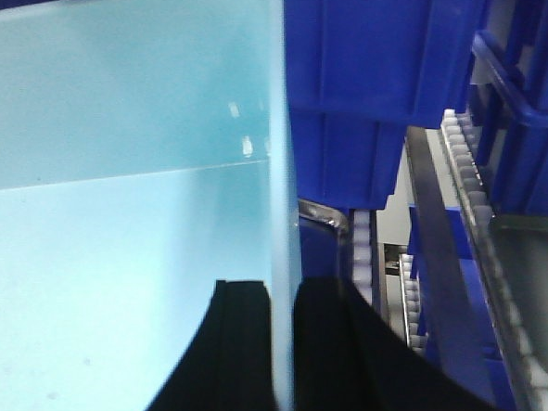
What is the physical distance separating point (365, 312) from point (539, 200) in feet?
1.872

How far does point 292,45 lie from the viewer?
47.2cm

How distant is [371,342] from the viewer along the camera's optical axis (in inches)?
3.41

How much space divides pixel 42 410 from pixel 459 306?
38.1 cm

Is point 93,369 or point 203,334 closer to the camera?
point 203,334

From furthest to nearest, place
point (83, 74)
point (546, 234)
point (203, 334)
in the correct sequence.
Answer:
point (546, 234) > point (83, 74) > point (203, 334)

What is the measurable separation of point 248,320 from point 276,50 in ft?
0.446

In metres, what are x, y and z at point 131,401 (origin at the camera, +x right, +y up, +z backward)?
(-0.061, -0.084, -0.204)

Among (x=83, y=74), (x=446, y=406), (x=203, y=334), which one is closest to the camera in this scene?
(x=446, y=406)

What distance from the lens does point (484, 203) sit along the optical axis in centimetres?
64.0

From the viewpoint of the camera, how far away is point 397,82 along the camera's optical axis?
0.460m

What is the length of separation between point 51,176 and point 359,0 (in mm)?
316

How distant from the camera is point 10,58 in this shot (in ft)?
0.738

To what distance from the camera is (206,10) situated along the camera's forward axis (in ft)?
0.637

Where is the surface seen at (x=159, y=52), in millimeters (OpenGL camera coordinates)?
(-48, 65, -194)

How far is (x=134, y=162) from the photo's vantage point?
0.246 m

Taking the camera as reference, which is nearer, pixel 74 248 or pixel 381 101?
pixel 74 248

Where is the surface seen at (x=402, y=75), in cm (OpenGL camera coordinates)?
(12.9, 13.0, -45.4)

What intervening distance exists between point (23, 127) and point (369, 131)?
1.277ft

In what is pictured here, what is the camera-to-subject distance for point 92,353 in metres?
0.200

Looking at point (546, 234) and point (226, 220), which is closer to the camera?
point (226, 220)

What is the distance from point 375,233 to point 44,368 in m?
0.467

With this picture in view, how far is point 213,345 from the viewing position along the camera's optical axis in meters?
0.090
